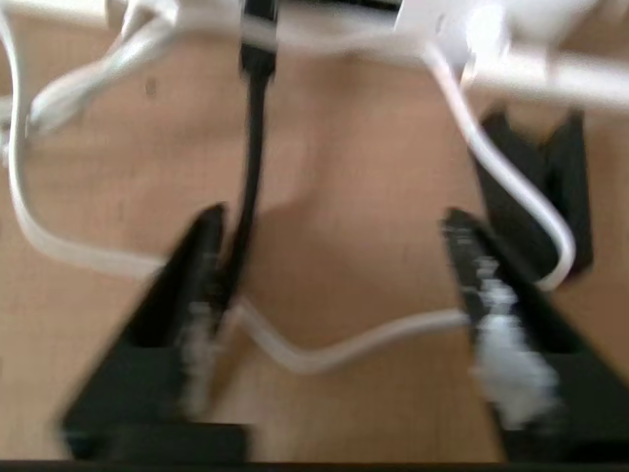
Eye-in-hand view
- Compute the depth of the spot at (376, 306) in camera coordinates. Measure in millimeters.
- The camera is 145 mm from the spot at (376, 306).
- Where along the depth axis is the spot at (18, 410), counting from the camera in millimeters?
- It's about 121 mm away.
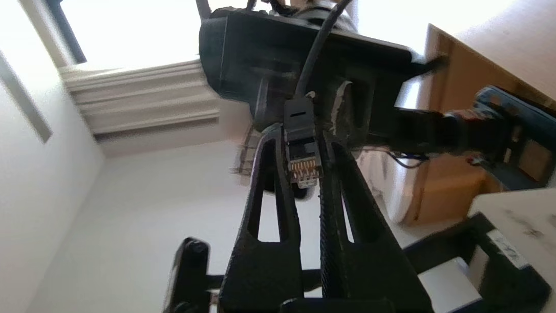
- Compute the depth of the spot at (171, 65) in camera coordinates. Measure in millimeters.
- The camera is 2836 mm from the spot at (171, 65).
- Where along the depth axis is the spot at (243, 74), counting from the camera in millimeters?
- It's about 199 mm away.
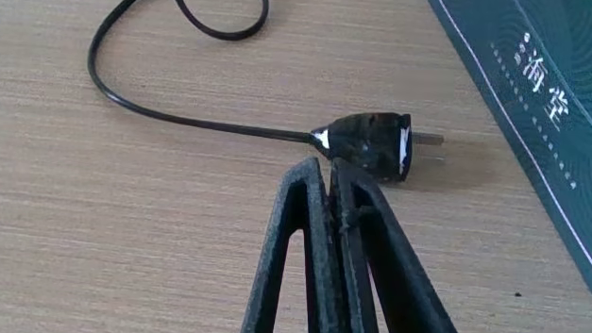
- Compute the depth of the spot at (491, 63) in camera coordinates. Measure in millimeters.
- The camera is 307 mm from the spot at (491, 63).
- Where along the depth axis is the spot at (576, 87), counting from the camera in millimeters?
- It's about 248 mm away.
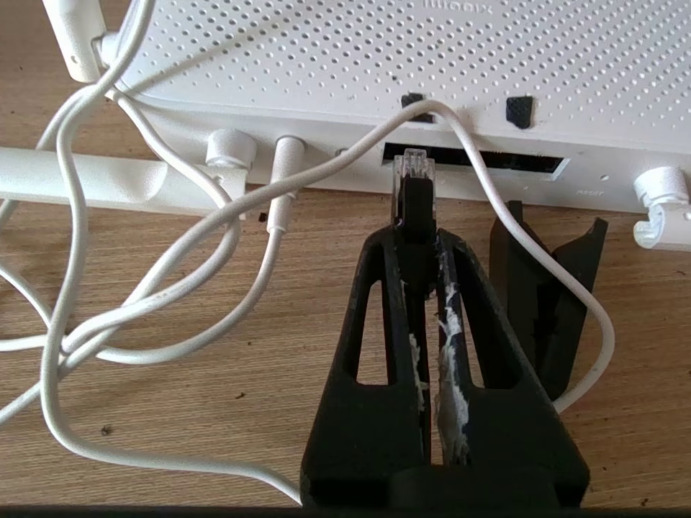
- Compute the depth of the small black clip near (546, 288) in camera coordinates. Measure in millimeters.
- The camera is 145 mm from the small black clip near (546, 288).
- Where along the depth axis is the spot at (584, 435), counting from the camera in millimeters?
- It's about 143 mm away.
